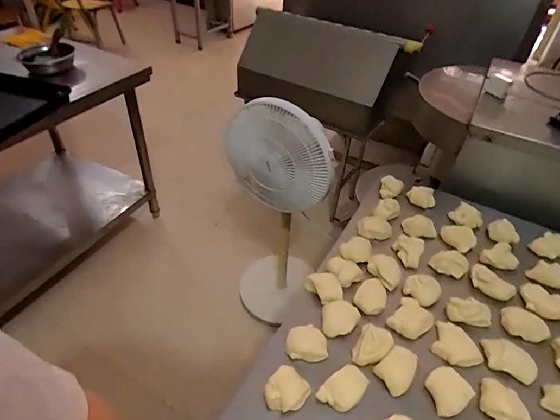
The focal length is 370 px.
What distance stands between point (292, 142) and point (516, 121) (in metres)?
0.60

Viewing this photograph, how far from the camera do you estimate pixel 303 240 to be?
2.20 m

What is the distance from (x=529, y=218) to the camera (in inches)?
37.69

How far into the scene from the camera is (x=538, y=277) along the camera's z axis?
77.4 cm

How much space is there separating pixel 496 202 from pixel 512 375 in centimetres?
50.3

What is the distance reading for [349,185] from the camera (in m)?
2.09

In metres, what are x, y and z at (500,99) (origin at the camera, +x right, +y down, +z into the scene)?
(0.624, -0.315, 1.057)

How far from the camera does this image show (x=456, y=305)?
68.1 cm

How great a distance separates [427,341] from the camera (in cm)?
64.8

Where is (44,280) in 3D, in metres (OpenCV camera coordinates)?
(-1.097, 0.327, 1.734)

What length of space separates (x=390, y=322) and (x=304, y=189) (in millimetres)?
479

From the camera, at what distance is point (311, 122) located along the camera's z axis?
3.538ft

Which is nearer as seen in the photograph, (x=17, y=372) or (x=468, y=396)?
(x=17, y=372)

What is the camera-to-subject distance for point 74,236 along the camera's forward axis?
1.74 metres

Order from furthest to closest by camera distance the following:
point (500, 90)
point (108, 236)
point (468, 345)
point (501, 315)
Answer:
point (108, 236)
point (500, 90)
point (501, 315)
point (468, 345)

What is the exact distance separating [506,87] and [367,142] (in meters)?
1.10

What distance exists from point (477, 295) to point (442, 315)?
0.307 feet

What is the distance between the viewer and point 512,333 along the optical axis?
66.7cm

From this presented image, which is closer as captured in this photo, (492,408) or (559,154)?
(492,408)

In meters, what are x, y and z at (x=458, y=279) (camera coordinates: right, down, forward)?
(0.364, 0.141, 0.758)

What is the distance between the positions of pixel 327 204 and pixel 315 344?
1581 millimetres

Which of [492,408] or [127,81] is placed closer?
[492,408]

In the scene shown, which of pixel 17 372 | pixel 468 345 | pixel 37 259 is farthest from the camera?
pixel 37 259
